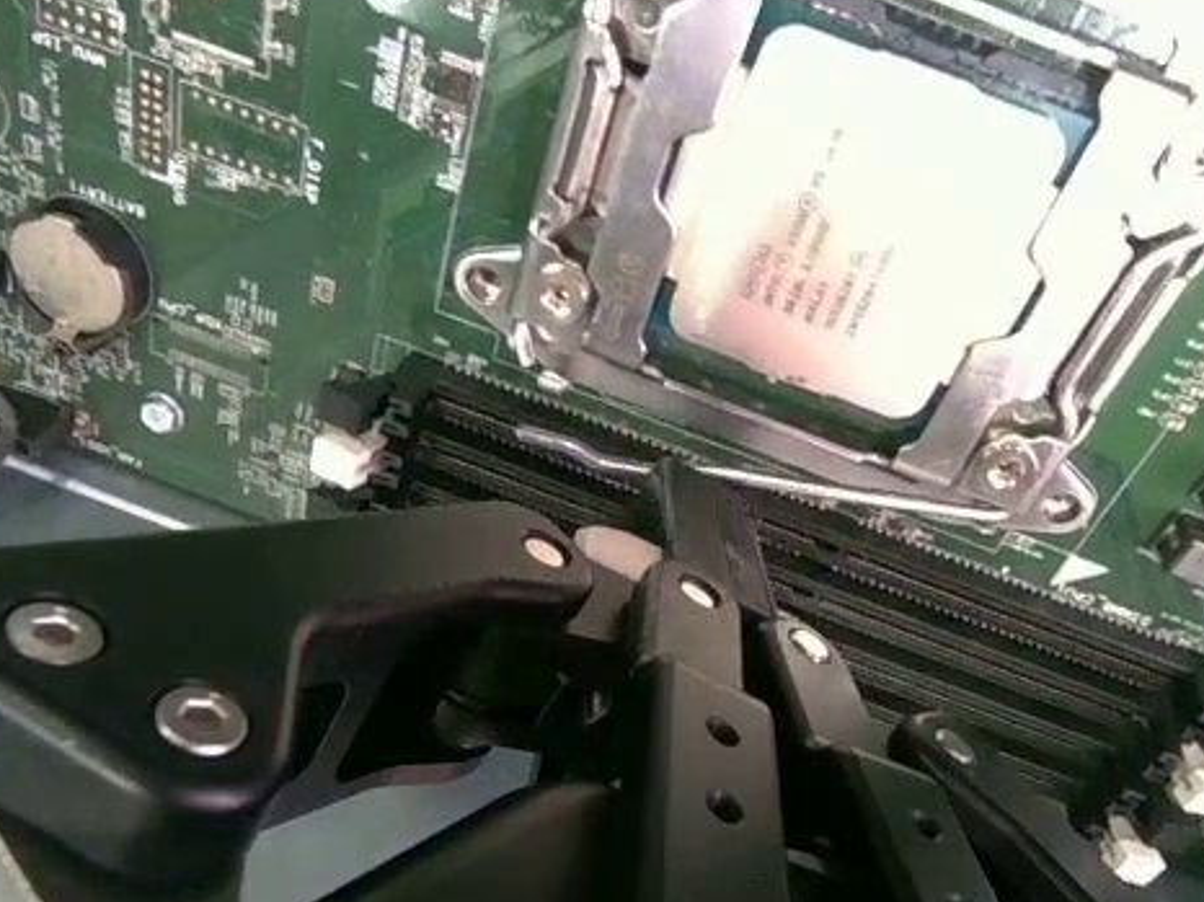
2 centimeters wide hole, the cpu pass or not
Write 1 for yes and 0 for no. 0
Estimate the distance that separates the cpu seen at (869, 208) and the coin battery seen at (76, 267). Estimated: 12.5 centimeters.
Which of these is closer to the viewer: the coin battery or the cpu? That would be the cpu.
